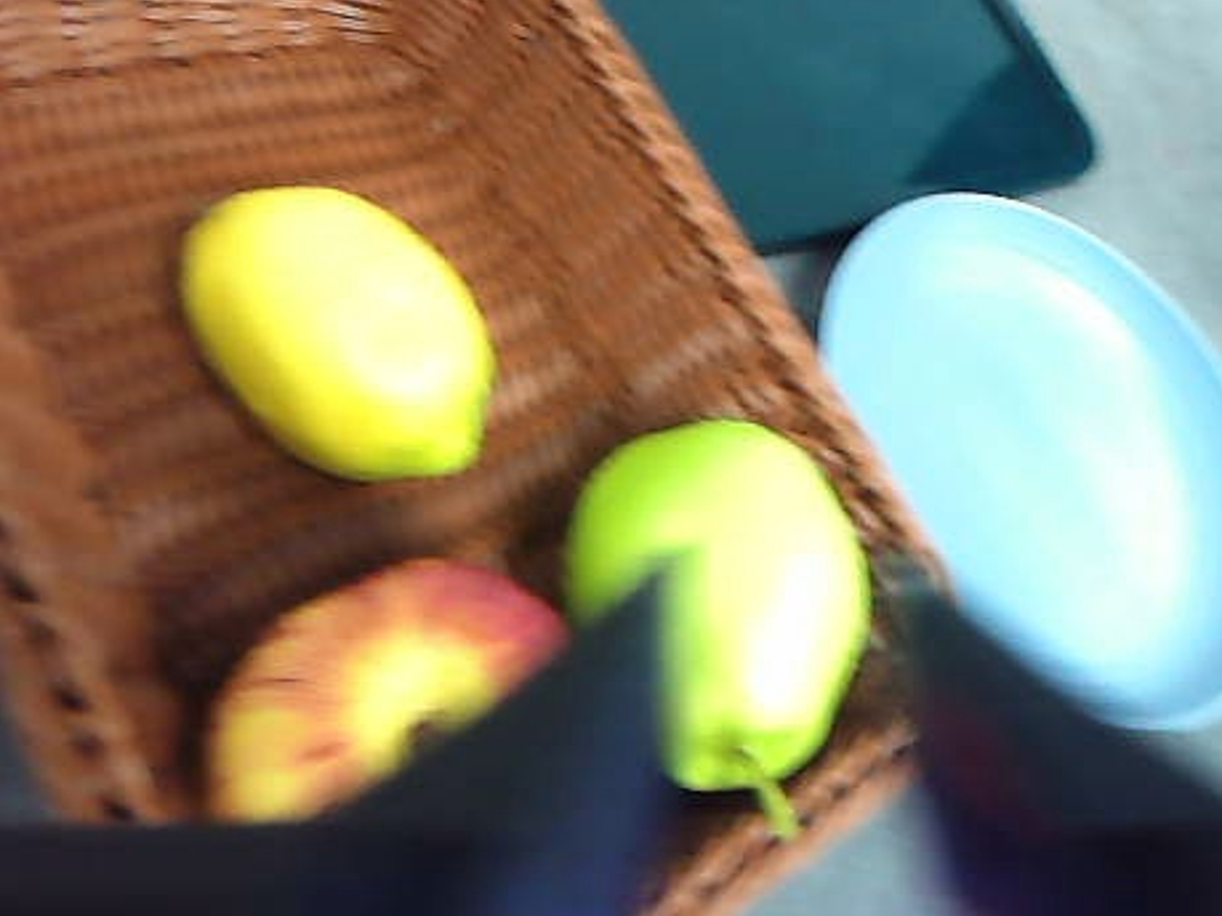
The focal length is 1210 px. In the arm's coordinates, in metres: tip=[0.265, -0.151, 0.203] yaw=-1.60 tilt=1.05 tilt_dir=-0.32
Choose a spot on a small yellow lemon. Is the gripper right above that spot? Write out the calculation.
Small yellow lemon: pixel (339, 331)
Where the gripper would land: (403, 907)
Gap right in the picture ≈ -0.047 m
Gap up in the picture ≈ 0.102 m
Picture right, in the arm's axes = (cos(yaw), sin(yaw)) = (cos(-1.60), sin(-1.60)) = (-0.029, -1.000)
Picture up, in the arm's axes = (-sin(yaw), cos(yaw)) = (1.000, -0.029)
Move = gap right × picture right + gap up × picture up = -0.047 × (-0.029, -1.000) + 0.102 × (1.000, -0.029) = (0.103, 0.044) m
Target = tip + move = (0.265, -0.151) + (0.103, 0.044) = (0.368, -0.107) m
Length of the move = √(0.103² + 0.044²) = 0.112 m
Lined up (within 0.02 m)? 0.112 ≥ 0.02, so no
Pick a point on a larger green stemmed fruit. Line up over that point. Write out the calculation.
Larger green stemmed fruit: pixel (725, 581)
Where the gripper would land: (403, 907)
Gap right in the picture ≈ 0.041 m
Gap up in the picture ≈ 0.054 m
Picture right, in the arm's axes = (cos(yaw), sin(yaw)) = (cos(-1.60), sin(-1.60)) = (-0.029, -1.000)
Picture up, in the arm's axes = (-sin(yaw), cos(yaw)) = (1.000, -0.029)
Move = gap right × picture right + gap up × picture up = 0.041 × (-0.029, -1.000) + 0.054 × (1.000, -0.029) = (0.053, -0.043) m
Target = tip + move = (0.265, -0.151) + (0.053, -0.043) = (0.318, -0.194) m
Length of the move = √(0.053² + (-0.043)²) = 0.068 m
Lined up before moving (within 0.02 m)? 0.068 ≥ 0.02, so no
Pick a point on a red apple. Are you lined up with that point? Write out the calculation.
Red apple: pixel (366, 688)
Where the gripper would land: (403, 907)
Gap right in the picture ≈ -0.028 m
Gap up in the picture ≈ 0.020 m
Picture right, in the arm's axes = (cos(yaw), sin(yaw)) = (cos(-1.60), sin(-1.60)) = (-0.029, -1.000)
Picture up, in the arm's axes = (-sin(yaw), cos(yaw)) = (1.000, -0.029)
Move = gap right × picture right + gap up × picture up = -0.028 × (-0.029, -1.000) + 0.020 × (1.000, -0.029) = (0.021, 0.027) m
Target = tip + move = (0.265, -0.151) + (0.021, 0.027) = (0.286, -0.124) m
Length of the move = √(0.021² + 0.027²) = 0.034 m
Lined up (within 0.02 m)? 0.034 ≥ 0.02, so no
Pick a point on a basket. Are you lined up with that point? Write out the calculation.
Basket: pixel (552, 89)
Where the gripper would land: (403, 907)
Gap right in the picture ≈ -0.006 m, after correcting for the viewing angle (in raw pixels, the point is right of the landing spot)
Gap up in the picture ≈ 0.211 m
Picture right, in the arm's axes = (cos(yaw), sin(yaw)) = (cos(-1.60), sin(-1.60)) = (-0.029, -1.000)
Picture up, in the arm's axes = (-sin(yaw), cos(yaw)) = (1.000, -0.029)
Move = gap right × picture right + gap up × picture up = -0.006 × (-0.029, -1.000) + 0.211 × (1.000, -0.029) = (0.211, 0.000) m
Target = tip + move = (0.265, -0.151) + (0.211, 0.000) = (0.476, -0.151) m
Length of the move = √(0.211² + 0.000²) = 0.211 m
Lined up (within 0.02 m)? 0.211 ≥ 0.02, so no
